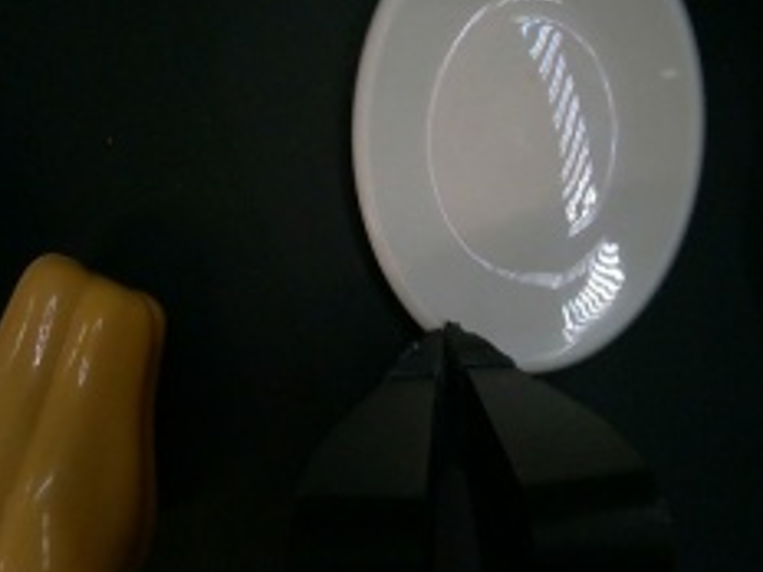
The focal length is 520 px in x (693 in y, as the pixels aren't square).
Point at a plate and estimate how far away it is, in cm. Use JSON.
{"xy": [531, 100], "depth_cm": 15.0}
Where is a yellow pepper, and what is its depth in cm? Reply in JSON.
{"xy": [77, 350], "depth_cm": 11.3}
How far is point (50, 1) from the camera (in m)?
0.132
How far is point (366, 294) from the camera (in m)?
0.149
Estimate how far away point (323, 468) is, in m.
0.081
